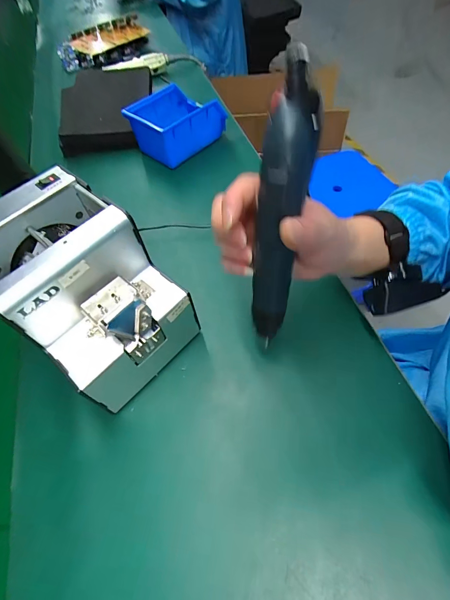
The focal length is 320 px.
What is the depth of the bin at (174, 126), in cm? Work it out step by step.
Edge pixels: (138, 146), (220, 102)
True size ≈ 15.5 cm
Size in the image = √((220 - 138)² + (146 - 102)²) = 93 px
Distance from the camera = focal length × true size / size in the image = 320 × 15.5 / 93 = 53.3 cm
